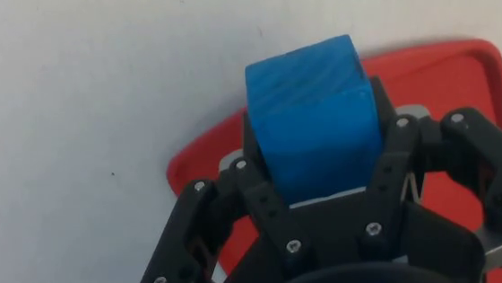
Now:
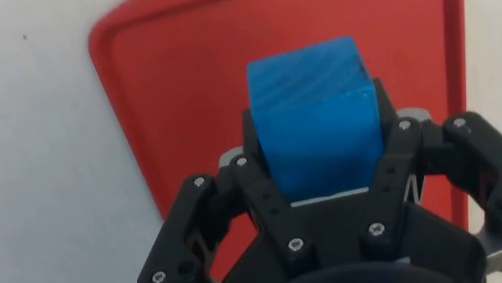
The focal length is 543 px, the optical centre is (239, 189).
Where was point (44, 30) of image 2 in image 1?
[127, 165]
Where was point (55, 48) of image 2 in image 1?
[138, 177]
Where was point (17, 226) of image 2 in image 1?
out of view
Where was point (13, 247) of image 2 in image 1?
out of view
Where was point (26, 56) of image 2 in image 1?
[114, 187]
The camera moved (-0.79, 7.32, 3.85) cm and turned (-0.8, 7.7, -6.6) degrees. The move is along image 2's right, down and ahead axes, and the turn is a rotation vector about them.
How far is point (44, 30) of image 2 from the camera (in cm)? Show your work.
Match in image 1: (127, 165)
Lens distortion: small
Corrected for the turn = (127, 165) rotated by (0.8, -7.7, 6.6) degrees = (52, 139)
Parallax in y = 139 - 30 = 109 px
Pixels from centre = 139 - 189 = -50 px
Depth = (focal length × move down - pixels from centre × move ahead) / parallax = (543 × 7.32 - (-50) × 3.85) / 109 = (3974.76 - (-192.5)) / 109 = 4167.26 / 109 = 38.2 cm
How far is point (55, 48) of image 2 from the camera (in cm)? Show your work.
Match in image 1: (138, 177)
Lens distortion: small
Corrected for the turn = (138, 177) rotated by (0.8, -7.7, 6.6) degrees = (63, 153)
Parallax in y = 153 - 48 = 105 px
Pixels from centre = 153 - 189 = -36 px
Depth = (focal length × move down - pixels from centre × move ahead) / parallax = (543 × 7.32 - (-36) × 3.85) / 105 = (3974.76 - (-138.6)) / 105 = 4113.36 / 105 = 39.2 cm
